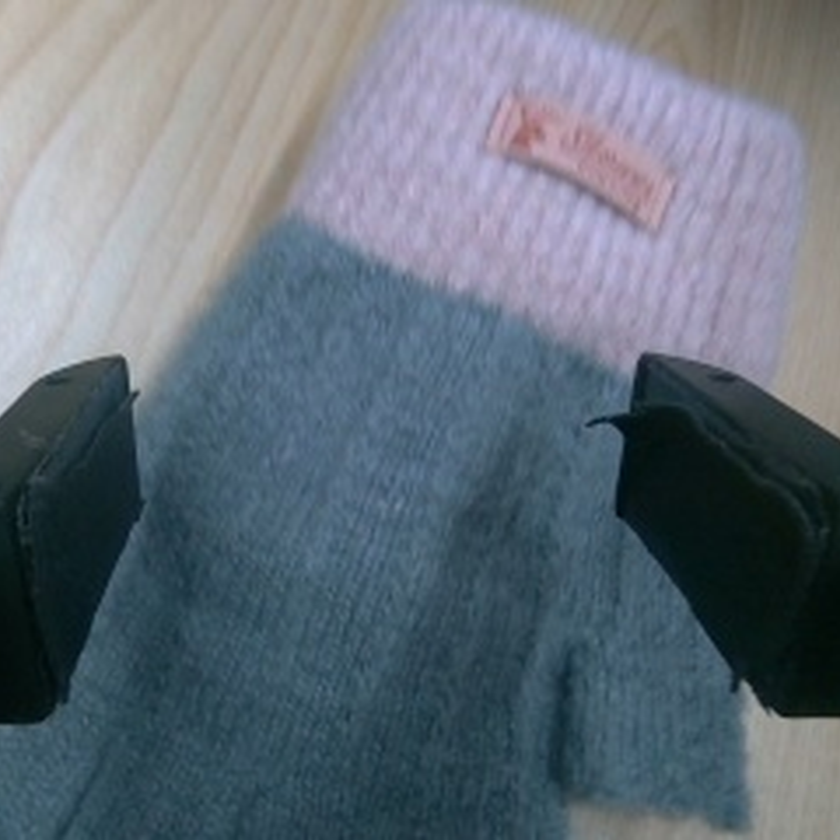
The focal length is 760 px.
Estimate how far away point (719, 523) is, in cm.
8.0
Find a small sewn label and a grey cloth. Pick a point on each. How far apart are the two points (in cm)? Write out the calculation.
Small sewn label: at (544, 134), depth ≈ 11.8 cm
Grey cloth: at (397, 656), depth ≈ 11.5 cm
Gap in the image plane ≈ 8.3 cm
Depth gap = 11.8 - 11.5 = 0.3 cm
Total distance = sqrt(gap in the image plane^2 + depth gap^2) = sqrt(8.3^2 + 0.3^2) = 8.3 cm
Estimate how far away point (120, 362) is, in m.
0.10
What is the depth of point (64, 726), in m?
0.11
